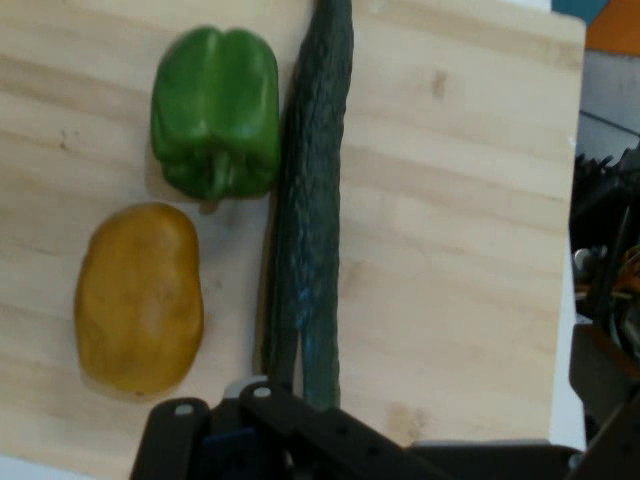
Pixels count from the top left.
At what distance from the camera does the spot at pixel 462,178 appear (millimetres)?
=> Approx. 367 mm.
Of the spot at pixel 533,100 and the spot at pixel 533,353, which has the smaller depth?
=> The spot at pixel 533,353.
what is distance of the spot at pixel 598,56 to the camera
(in millimetres)
=> Approx. 1094 mm.
Please give distance of the spot at pixel 462,178 from the spot at pixel 533,100. (in millimetres)
=> Approx. 76 mm.
Any idea how far the spot at pixel 533,353 is from the spot at pixel 474,366 (millimetres)?
=> Approx. 35 mm.
